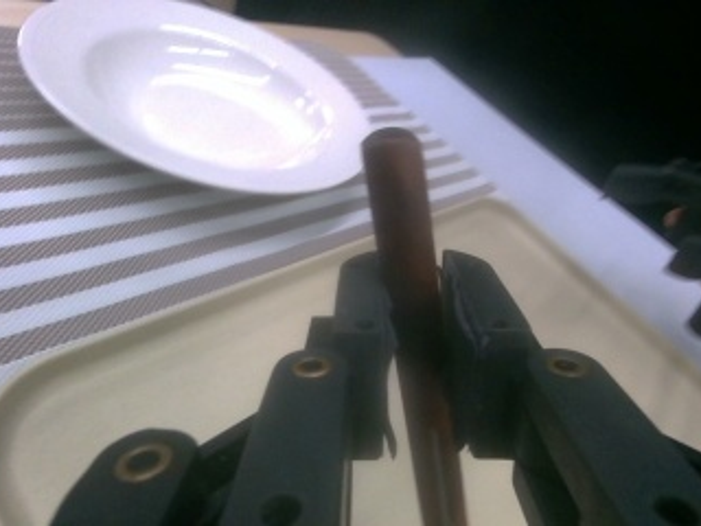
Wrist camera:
Of the two, the surface at [16, 172] and the surface at [165, 399], which is closest to the camera?
Answer:
the surface at [165, 399]
Of the two, the surface at [99, 264] and the surface at [434, 474], which is closest to the camera?
Answer:
the surface at [434, 474]
Of the two, the surface at [158, 143] and the surface at [575, 417], which is closest to the camera?
Answer:
the surface at [575, 417]
How far is the surface at [42, 266] from me, looking through this camera? (in mm)
Answer:
210 mm
Compute the norm of the vector from the surface at [99, 264] to the surface at [16, 172]. (in mm)
Answer:
69 mm
